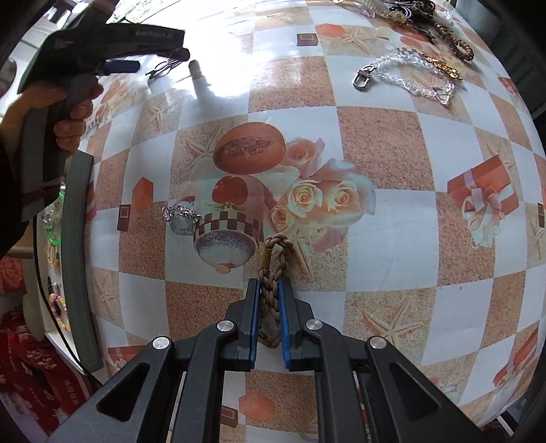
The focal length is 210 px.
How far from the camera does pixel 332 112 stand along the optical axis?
0.13m

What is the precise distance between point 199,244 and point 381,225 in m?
0.12

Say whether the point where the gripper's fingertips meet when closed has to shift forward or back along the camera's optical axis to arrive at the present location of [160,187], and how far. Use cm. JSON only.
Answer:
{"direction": "forward", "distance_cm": 2.9}

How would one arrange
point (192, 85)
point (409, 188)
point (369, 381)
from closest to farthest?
1. point (369, 381)
2. point (409, 188)
3. point (192, 85)

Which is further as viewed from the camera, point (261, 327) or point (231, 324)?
point (261, 327)

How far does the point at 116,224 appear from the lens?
0.564ft

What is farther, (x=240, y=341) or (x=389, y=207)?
(x=389, y=207)

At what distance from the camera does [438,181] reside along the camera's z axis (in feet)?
0.35

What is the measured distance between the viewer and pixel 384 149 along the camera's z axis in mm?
118

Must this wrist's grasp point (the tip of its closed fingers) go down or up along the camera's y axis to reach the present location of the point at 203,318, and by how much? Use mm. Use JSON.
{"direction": "down", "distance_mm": 27}

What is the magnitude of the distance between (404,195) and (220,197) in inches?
4.91

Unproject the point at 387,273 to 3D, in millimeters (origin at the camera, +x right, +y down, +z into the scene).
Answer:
(74, 26, 114)

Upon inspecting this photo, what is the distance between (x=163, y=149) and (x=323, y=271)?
16.5 cm

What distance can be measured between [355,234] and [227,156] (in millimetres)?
104

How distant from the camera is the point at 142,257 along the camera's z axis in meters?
0.16

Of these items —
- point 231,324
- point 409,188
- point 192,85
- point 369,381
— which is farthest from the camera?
point 192,85

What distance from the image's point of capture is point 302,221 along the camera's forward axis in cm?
12.9

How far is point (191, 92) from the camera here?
0.526ft

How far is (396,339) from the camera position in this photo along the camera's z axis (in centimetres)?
10.8

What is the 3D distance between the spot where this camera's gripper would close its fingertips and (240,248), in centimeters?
3.3

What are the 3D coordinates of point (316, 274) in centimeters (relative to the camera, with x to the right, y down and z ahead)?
(3.0, 2.6, 12.5)

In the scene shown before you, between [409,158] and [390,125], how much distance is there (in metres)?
0.03

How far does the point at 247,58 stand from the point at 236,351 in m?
0.23

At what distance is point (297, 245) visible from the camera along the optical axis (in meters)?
0.13

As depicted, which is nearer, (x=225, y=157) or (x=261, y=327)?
(x=261, y=327)

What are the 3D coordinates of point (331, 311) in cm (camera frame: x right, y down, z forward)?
(4.0, 5.0, 12.1)

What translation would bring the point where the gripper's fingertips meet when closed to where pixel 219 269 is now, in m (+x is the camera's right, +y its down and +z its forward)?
(-0.034, -0.012, 0.011)
